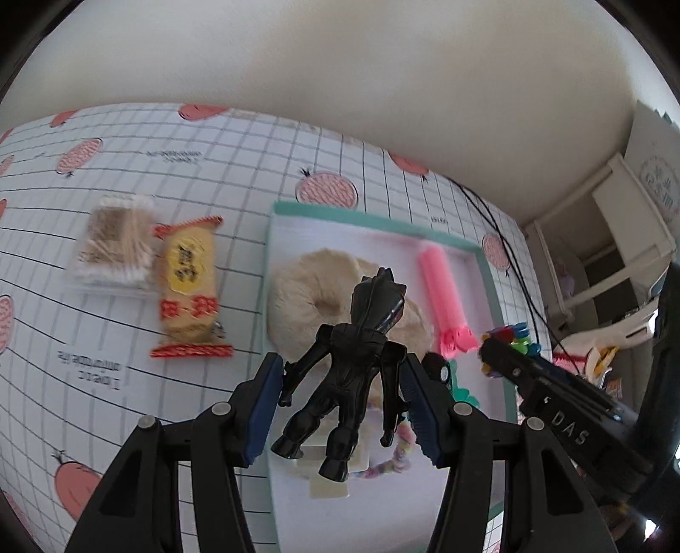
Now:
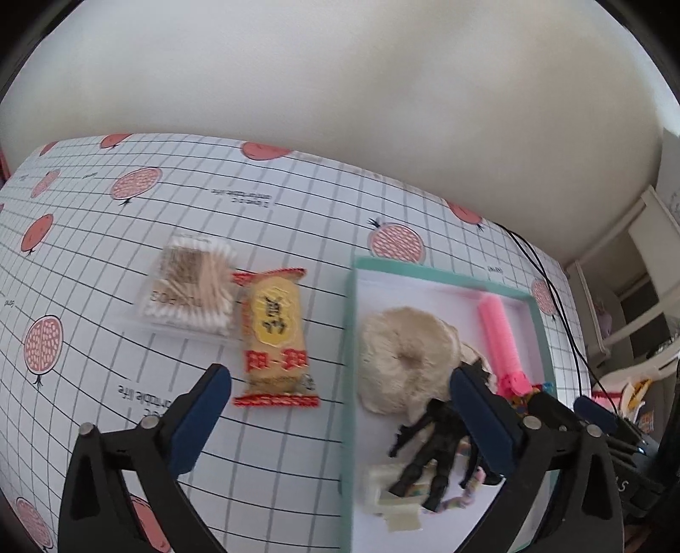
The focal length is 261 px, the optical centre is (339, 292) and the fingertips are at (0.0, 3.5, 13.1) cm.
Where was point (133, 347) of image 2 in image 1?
[69, 311]
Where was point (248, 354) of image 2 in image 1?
[162, 304]
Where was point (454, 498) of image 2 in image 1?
[388, 461]
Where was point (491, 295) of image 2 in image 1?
[432, 245]
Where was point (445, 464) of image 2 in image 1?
[351, 413]
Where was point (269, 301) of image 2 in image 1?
[182, 250]
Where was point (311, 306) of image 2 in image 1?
[230, 255]
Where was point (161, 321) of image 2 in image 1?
[89, 281]
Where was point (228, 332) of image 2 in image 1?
[147, 285]
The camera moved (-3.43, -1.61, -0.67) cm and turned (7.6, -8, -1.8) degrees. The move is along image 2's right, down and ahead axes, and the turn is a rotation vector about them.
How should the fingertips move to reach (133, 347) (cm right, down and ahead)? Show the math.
Match in image 1: (69, 311)
Lens distortion: too large to triangulate
Depth by eye ≈ 15.1 cm
Right of the camera ≈ -15.8 cm
Down from the camera ≈ 4.2 cm
Offset = (right, down, depth) − fingertips = (-15.8, 4.2, 15.1) − (0.0, 3.5, 13.1) = (-15.8, 0.7, 2.0) cm
Would the fingertips close on that exact spot? no
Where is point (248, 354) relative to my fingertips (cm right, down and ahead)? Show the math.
Match in image 1: (162, 304)
Lens distortion: too large to triangulate
Depth by eye ≈ 15.5 cm
Right of the camera ≈ -5.7 cm
Down from the camera ≈ 3.9 cm
Offset = (right, down, depth) − fingertips = (-5.7, 3.9, 15.5) − (0.0, 3.5, 13.1) = (-5.7, 0.4, 2.4) cm
Would the fingertips close on that exact spot? no
